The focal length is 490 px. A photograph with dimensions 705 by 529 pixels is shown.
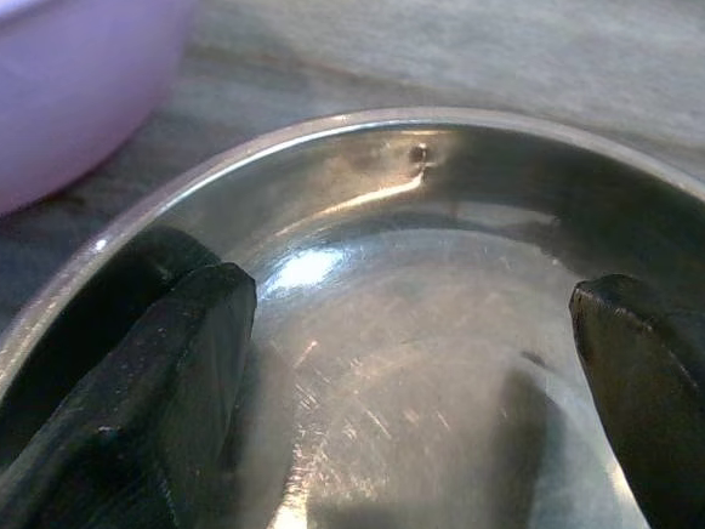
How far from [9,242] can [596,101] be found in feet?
0.55

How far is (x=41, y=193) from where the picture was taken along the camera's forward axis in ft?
0.36

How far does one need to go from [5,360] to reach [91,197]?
0.06m

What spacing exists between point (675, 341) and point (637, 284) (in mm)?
22

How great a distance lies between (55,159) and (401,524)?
4.04 inches

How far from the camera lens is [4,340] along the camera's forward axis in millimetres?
74

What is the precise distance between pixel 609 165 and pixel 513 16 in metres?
0.10

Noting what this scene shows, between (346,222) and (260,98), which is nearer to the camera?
(346,222)

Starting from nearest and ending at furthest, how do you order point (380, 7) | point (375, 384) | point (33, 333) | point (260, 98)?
point (33, 333), point (375, 384), point (260, 98), point (380, 7)

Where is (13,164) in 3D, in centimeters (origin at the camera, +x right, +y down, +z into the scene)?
(-6.8, -2.0, 9.9)

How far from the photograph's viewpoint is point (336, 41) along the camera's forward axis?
0.16 m

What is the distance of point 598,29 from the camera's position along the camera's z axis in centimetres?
17.8

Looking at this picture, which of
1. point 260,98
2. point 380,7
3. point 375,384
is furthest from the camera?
point 380,7

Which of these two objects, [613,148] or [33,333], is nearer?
[33,333]

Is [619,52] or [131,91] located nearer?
[131,91]

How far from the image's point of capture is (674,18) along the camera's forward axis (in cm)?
18.6

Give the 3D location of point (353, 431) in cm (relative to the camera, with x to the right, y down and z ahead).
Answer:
(0.0, 3.4, 10.0)

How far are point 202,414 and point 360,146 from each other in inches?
2.56

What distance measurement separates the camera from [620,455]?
79 millimetres

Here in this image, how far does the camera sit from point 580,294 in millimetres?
95

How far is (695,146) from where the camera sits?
0.15 m

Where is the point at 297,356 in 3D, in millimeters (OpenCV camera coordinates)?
(-12, 20, 108)

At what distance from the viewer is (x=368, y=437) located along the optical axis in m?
0.10
